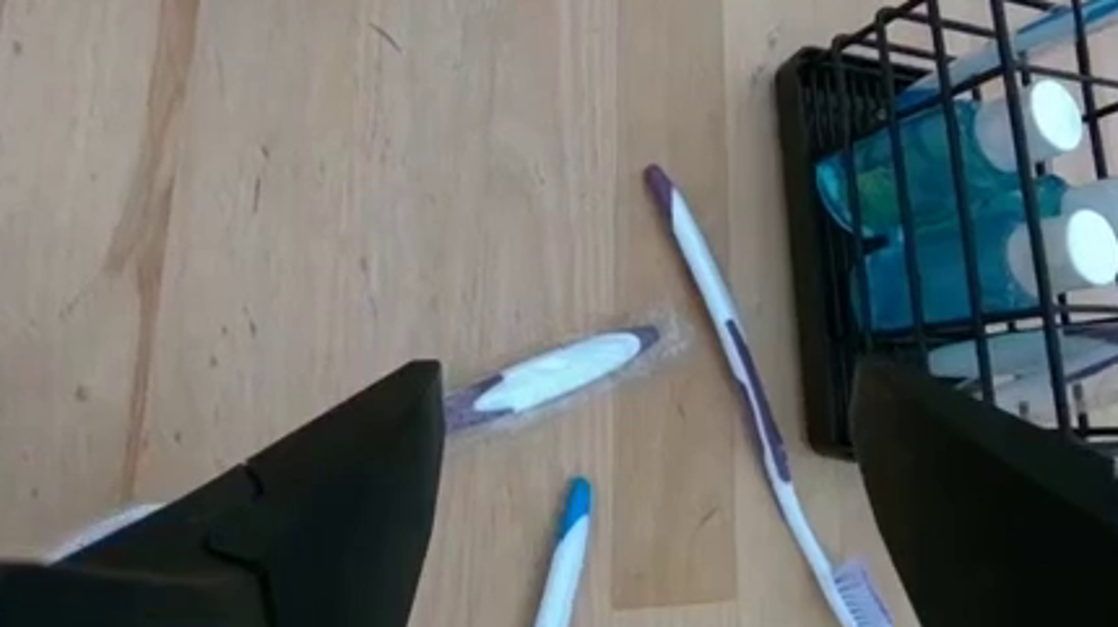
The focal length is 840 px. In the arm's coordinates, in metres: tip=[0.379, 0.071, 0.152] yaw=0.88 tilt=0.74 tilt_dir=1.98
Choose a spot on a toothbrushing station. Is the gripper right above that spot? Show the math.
Toothbrushing station: at (1030, 191)
Where the gripper would land: (403, 448)
Gap right in the picture ≈ 0.148 m
Gap up in the picture ≈ 0.067 m
Picture right, in the arm's axes = (cos(yaw), sin(yaw)) = (cos(0.88), sin(0.88)) = (0.637, 0.771)
Picture up, in the arm's axes = (-sin(yaw), cos(yaw)) = (-0.771, 0.637)
Move = gap right × picture right + gap up × picture up = 0.148 × (0.637, 0.771) + 0.067 × (-0.771, 0.637) = (0.043, 0.157) m
Goal = tip + move = (0.379, 0.071) + (0.043, 0.157) = (0.422, 0.228) m
Length of the move = √(0.043² + 0.157²) = 0.163 m
Lined up (within 0.02 m)? 0.163 ≥ 0.02, so no
